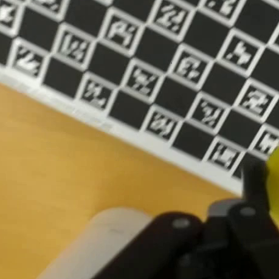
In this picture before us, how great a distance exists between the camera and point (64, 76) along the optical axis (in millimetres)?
262

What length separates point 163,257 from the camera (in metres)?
0.106

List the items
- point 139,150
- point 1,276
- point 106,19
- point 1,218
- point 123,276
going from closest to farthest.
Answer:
point 123,276
point 106,19
point 139,150
point 1,218
point 1,276

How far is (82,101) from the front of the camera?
0.873 feet

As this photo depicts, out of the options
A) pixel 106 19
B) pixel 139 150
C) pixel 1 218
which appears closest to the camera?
pixel 106 19

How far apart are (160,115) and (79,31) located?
0.062 metres

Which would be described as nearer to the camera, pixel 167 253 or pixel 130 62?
pixel 167 253

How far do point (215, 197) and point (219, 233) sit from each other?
0.522 ft

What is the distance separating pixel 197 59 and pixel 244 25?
0.103 ft

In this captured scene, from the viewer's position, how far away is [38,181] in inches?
11.85

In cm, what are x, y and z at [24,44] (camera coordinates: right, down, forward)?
(-6.1, -5.2, 26.0)

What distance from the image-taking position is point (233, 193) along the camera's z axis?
275 mm

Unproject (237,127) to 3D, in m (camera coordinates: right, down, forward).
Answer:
(0.056, -0.007, 0.249)

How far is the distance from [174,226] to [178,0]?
0.144 metres

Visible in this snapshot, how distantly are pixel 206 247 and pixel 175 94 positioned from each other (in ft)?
0.471

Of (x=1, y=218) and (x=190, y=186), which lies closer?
(x=190, y=186)

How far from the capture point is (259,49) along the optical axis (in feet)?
0.740

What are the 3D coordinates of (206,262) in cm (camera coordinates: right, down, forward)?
(1.7, 3.2, 11.6)

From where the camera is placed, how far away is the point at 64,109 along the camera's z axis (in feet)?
0.891

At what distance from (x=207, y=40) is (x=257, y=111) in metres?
0.048

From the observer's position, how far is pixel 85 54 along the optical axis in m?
0.253

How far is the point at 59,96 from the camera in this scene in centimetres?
26.9

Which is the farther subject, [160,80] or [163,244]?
[160,80]
